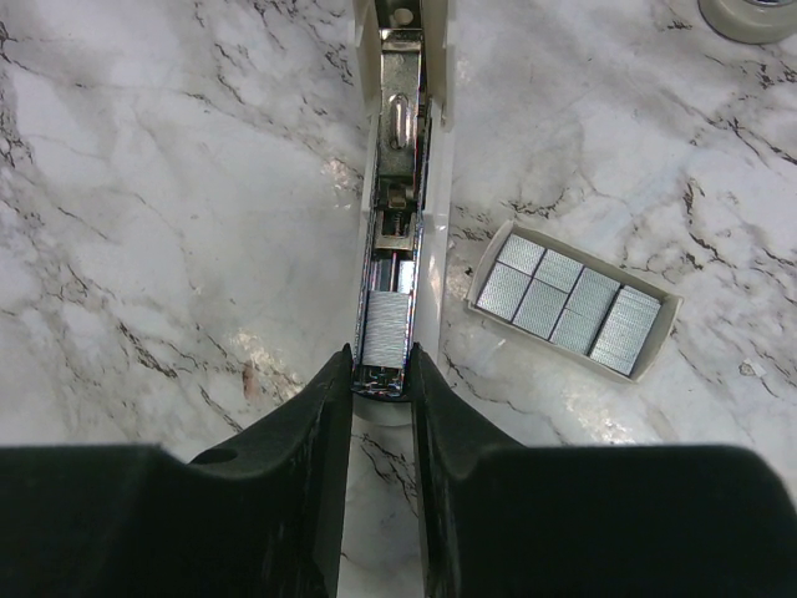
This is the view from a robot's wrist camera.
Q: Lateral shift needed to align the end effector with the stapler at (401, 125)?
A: 0.6 cm right.
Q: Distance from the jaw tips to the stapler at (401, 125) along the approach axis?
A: 4.1 cm.
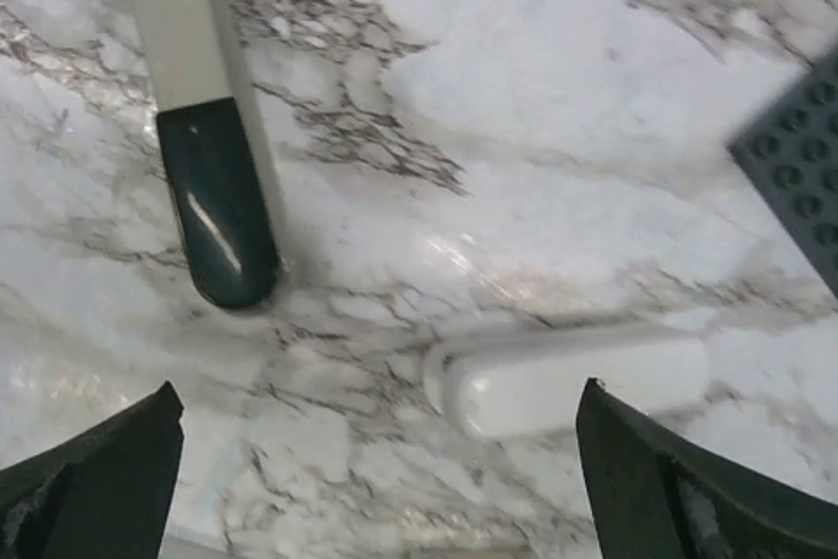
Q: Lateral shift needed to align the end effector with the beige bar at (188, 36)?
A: 5.9 cm left.
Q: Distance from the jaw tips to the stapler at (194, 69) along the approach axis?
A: 11.1 cm.
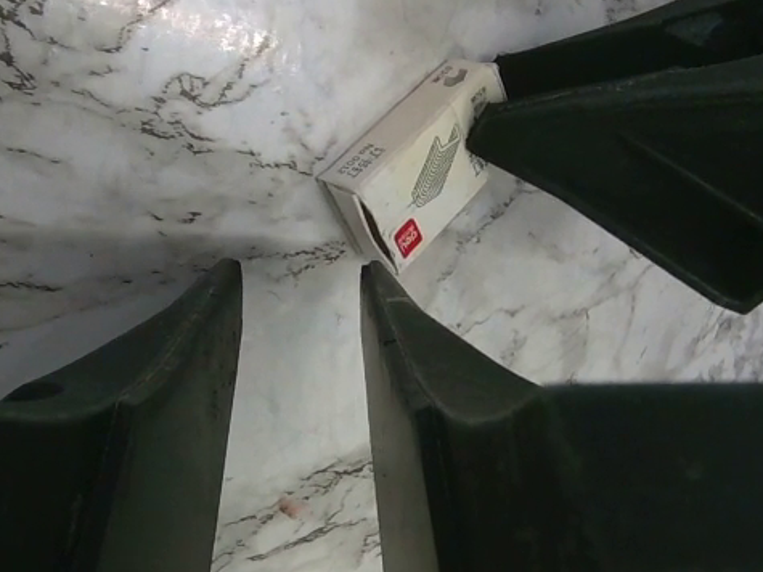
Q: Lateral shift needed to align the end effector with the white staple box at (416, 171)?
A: 3.0 cm right.
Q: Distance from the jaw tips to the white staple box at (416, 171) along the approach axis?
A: 2.7 cm.
